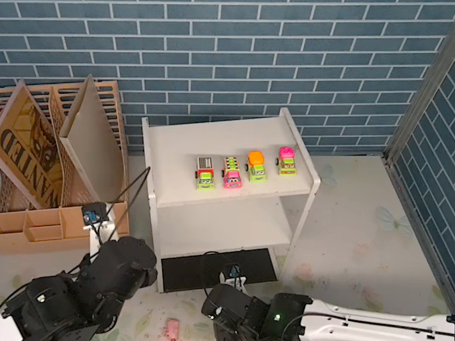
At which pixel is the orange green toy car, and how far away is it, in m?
(254, 166), 0.697 m
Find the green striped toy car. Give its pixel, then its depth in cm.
(233, 179), 68.4 cm
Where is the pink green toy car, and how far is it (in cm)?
(286, 160), 70.7 cm
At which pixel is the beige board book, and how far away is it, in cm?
(88, 134), 97.8 cm
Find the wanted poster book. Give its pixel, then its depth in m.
(23, 138), 0.945 m
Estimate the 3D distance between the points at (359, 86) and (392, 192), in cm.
32.1
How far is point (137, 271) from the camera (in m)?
0.49
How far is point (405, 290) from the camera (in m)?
0.95
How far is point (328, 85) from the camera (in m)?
1.08
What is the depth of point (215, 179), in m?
0.71
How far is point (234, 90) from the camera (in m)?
1.09
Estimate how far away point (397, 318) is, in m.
0.50
